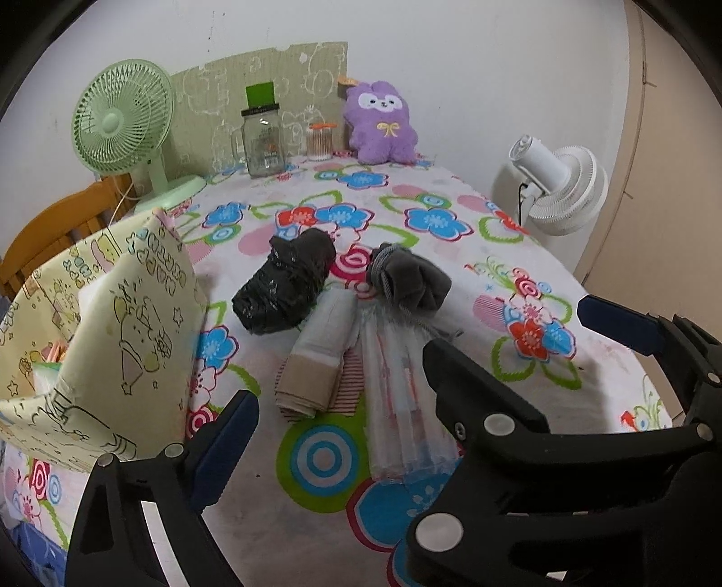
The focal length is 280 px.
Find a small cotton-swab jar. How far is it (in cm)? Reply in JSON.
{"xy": [320, 142], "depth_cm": 48.3}
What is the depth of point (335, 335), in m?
0.177
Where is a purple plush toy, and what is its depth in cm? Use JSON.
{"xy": [381, 123], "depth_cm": 43.8}
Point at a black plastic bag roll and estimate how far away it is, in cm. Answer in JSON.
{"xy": [282, 289], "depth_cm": 18.5}
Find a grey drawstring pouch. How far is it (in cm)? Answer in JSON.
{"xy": [406, 278], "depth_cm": 17.3}
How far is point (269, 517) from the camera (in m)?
0.108
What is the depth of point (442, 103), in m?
0.519
